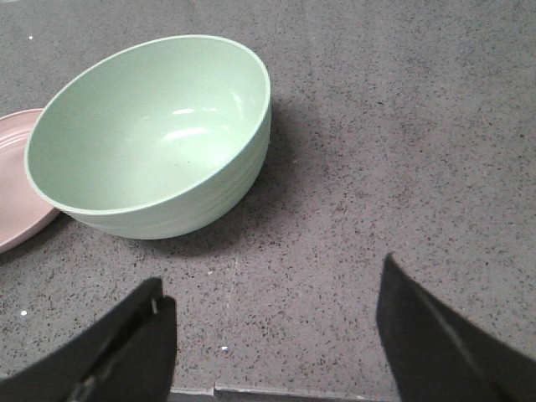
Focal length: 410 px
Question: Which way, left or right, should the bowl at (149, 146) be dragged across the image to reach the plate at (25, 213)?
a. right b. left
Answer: b

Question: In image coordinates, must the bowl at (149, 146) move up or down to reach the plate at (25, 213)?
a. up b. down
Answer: b

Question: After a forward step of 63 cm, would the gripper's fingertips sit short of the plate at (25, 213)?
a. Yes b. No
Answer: b

